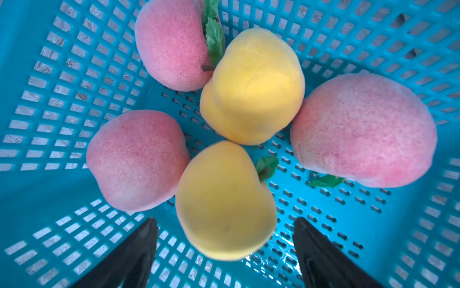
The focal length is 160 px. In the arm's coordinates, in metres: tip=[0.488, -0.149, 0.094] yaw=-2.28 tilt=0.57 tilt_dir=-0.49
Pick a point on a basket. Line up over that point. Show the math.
Basket: pixel (348, 212)
Going straight down, the gripper lands at: (226, 227)
Error right in the picture ≈ 0.107 m
Error up in the picture ≈ -0.014 m, after correcting for the viewing angle (in raw pixels, the point is above the landing spot)
Picture right, in the arm's axes = (cos(yaw), sin(yaw)) = (cos(-2.28), sin(-2.28)) = (-0.651, -0.759)
Picture up, in the arm's axes = (-sin(yaw), cos(yaw)) = (0.759, -0.651)
Move = error right × picture right + error up × picture up = 0.107 × (-0.651, -0.759) + (-0.014) × (0.759, -0.651) = (-0.080, -0.072) m
New position = tip + move = (0.488, -0.149) + (-0.080, -0.072) = (0.408, -0.221) m
Length of the move = √((-0.080)² + (-0.072)²) = 0.108 m
Lined up before moving (within 0.02 m)? 0.108 ≥ 0.02, so no
